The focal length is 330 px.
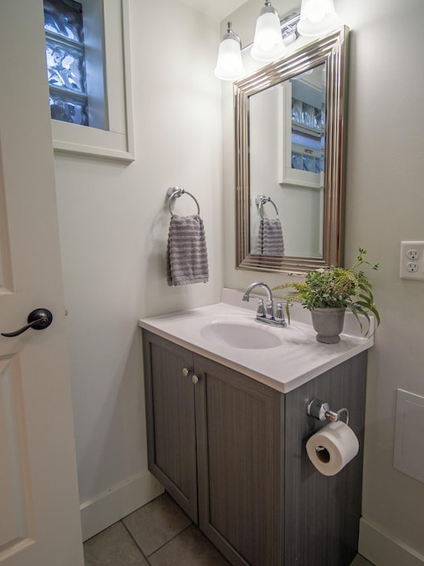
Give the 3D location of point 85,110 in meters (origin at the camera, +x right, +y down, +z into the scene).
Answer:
(-0.51, -0.70, 1.38)

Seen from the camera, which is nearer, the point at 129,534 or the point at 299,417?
the point at 299,417

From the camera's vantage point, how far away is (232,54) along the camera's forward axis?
141cm

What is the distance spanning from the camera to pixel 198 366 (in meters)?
1.13

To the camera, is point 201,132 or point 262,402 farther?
point 201,132

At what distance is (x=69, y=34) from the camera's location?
1.35 metres

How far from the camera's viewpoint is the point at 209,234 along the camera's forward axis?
1.66 meters

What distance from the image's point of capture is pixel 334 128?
116 centimetres

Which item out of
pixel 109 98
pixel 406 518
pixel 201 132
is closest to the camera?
pixel 406 518

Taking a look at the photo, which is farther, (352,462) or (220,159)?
(220,159)

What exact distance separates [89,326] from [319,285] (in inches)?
35.4

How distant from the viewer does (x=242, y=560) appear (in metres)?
1.04

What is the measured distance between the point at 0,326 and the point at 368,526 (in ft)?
4.72

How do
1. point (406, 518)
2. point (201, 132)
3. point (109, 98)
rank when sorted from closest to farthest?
point (406, 518), point (109, 98), point (201, 132)

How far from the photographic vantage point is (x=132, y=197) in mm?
1395

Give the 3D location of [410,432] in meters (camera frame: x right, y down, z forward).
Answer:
(0.66, 0.50, 1.04)

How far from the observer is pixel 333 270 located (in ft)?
3.61

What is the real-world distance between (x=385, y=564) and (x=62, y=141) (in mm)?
1928

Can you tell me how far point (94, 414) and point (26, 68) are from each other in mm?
1210

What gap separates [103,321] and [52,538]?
0.74m

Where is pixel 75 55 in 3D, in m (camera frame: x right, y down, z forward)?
(-0.54, -0.91, 1.36)

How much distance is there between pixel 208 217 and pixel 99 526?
4.77 ft

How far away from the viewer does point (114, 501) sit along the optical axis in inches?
56.3
